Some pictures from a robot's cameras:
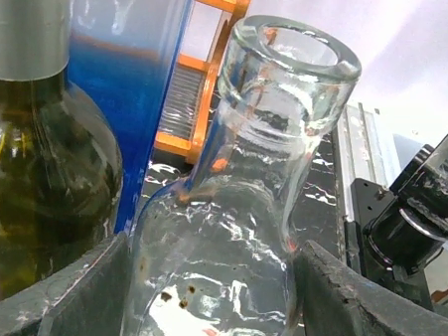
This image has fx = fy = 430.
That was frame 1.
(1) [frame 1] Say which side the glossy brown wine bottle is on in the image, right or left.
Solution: left
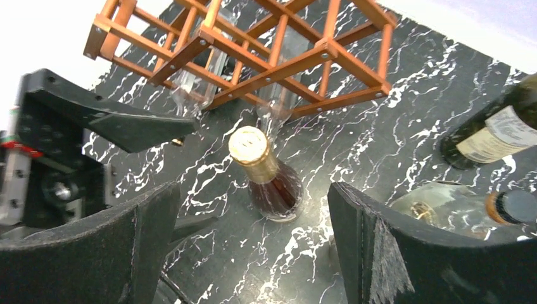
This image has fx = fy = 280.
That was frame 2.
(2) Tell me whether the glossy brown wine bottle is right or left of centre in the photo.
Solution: right
